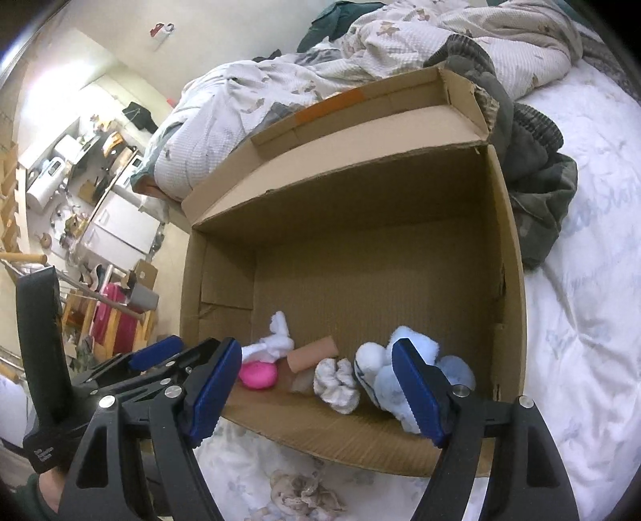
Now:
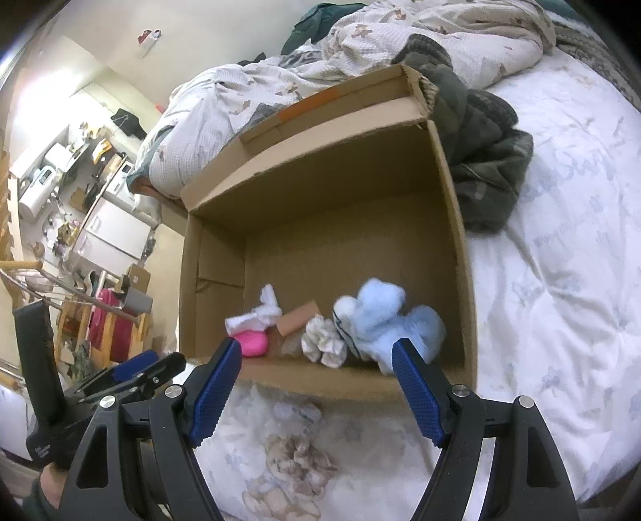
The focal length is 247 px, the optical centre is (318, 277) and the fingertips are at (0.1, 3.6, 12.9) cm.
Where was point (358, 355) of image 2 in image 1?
[377, 404]
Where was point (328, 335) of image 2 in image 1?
[344, 377]
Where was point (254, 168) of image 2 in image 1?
[265, 183]
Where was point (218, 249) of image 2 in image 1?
[224, 267]
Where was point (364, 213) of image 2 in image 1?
[393, 240]
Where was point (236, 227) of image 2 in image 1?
[246, 242]
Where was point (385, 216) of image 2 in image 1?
[417, 245]
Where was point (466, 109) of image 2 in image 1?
[513, 127]
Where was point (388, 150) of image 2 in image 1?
[434, 173]
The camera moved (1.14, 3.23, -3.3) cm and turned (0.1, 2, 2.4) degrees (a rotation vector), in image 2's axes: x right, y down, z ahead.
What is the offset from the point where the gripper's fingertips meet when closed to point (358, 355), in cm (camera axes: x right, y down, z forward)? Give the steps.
Same point in image 1: (377, 404)
Lens distortion: too large to triangulate
Estimated depth ≈ 21.4 cm
Right of the camera ≈ 3.6 cm
Down from the camera ≈ 7.0 cm
Offset = (right, down, depth) - fingertips = (3.6, 7.0, 21.4) - (0.1, 3.6, 12.9) = (3.5, 3.4, 8.5) cm
Between the fingers? no
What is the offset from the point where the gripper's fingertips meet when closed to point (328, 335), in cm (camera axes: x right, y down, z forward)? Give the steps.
Same point in image 1: (344, 377)
Lens distortion: too large to triangulate
Estimated depth ≈ 21.6 cm
Right of the camera = (x - centre x) * depth / focal length = (328 - 318) * 21.6 / 247 = 0.9 cm
Down from the camera = (y - centre y) * depth / focal length = (335 - 277) * 21.6 / 247 = 5.1 cm
Offset = (right, down, depth) - fingertips = (0.9, 5.1, 21.6) - (0.1, 3.6, 12.9) = (0.8, 1.5, 8.7) cm
Between the fingers? no
